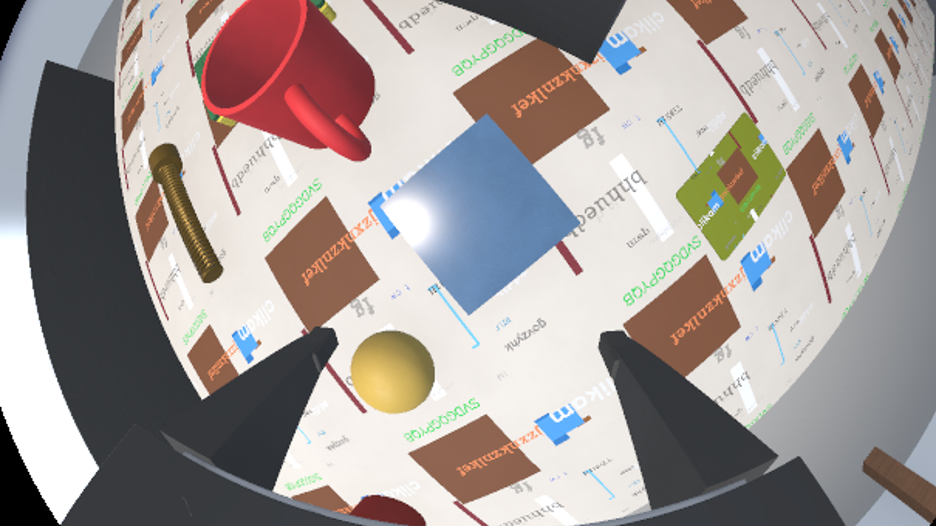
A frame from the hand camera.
* **tool tip to the ball near (392, 372):** 0.05 metres
* **TCP approach offset of the tile near (478, 214):** 0.07 metres
* **the mug near (305, 65) approach depth from the gripper tips:** 0.03 metres
* **the card near (732, 186) from fingertips, gripper axes:** 0.16 metres to the right, 0.05 metres up, 0.07 metres forward
